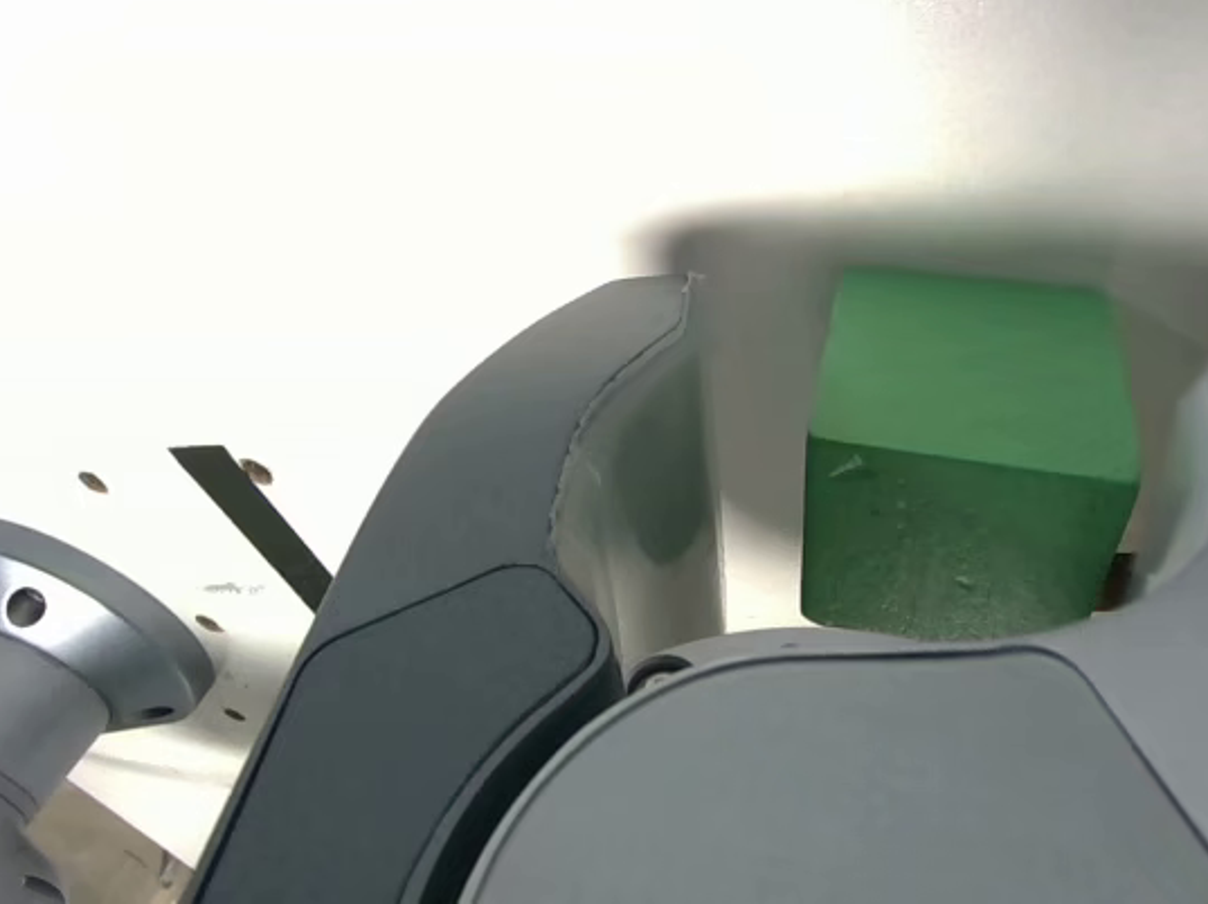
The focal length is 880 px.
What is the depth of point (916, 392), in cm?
11.0
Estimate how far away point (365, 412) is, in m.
0.19
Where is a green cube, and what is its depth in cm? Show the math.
Location: (972, 459)
Edge pixels: (808, 445), (1137, 475)
Size in the image = sqrt((1137 - 808)^2 + (475 - 445)^2) = 330 px
Actual size: about 3.7 cm
Depth = focal length * actual size / size in the image = 880 * 3.7 / 330 = 9.9 cm
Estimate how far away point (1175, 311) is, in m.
0.13
